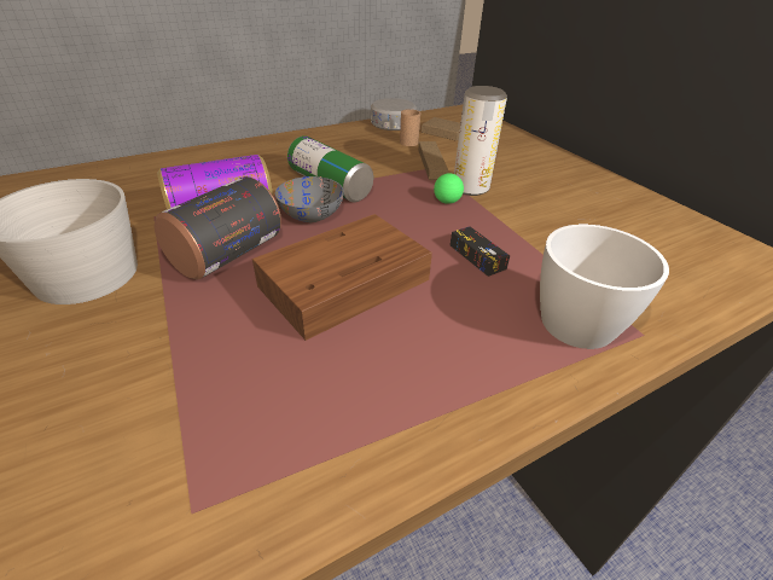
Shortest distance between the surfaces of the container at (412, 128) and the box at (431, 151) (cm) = 2
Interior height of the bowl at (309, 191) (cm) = 3
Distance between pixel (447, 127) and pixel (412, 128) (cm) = 9
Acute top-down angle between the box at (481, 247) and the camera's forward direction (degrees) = 32
